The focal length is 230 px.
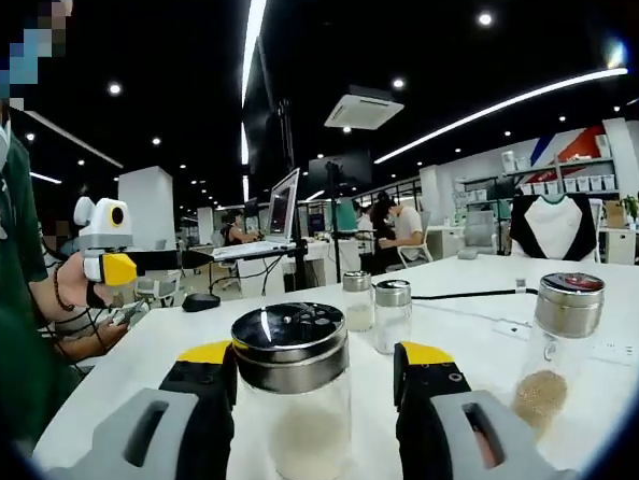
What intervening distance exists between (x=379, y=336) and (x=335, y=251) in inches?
71.99

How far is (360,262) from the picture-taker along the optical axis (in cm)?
229.4

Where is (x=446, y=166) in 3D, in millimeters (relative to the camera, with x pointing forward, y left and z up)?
(5094, -3357, 1946)

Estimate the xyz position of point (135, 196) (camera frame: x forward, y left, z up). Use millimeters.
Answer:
(2944, 3200, 776)

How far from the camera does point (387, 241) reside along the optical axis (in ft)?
6.683

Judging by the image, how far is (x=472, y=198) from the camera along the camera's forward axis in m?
4.305

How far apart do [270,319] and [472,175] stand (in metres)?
5.928

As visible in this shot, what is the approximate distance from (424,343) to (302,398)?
0.240 m

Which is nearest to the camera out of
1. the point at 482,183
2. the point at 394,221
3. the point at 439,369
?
the point at 439,369

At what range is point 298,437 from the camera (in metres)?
0.073

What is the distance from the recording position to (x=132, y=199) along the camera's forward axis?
291.2 cm

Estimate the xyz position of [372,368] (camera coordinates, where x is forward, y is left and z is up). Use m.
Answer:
(0.221, -0.060, -0.144)

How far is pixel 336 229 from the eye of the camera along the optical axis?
6.069 ft

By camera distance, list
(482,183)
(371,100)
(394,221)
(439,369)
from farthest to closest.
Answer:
(482,183), (371,100), (394,221), (439,369)

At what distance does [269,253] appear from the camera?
0.649m

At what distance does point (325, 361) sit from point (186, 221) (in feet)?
18.773

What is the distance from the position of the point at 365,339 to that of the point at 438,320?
128 mm

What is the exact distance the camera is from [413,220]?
2006mm

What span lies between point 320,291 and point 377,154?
4.953 metres

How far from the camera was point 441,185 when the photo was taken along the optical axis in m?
5.304

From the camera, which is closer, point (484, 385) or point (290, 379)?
point (290, 379)

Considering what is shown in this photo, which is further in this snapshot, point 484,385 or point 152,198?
point 152,198
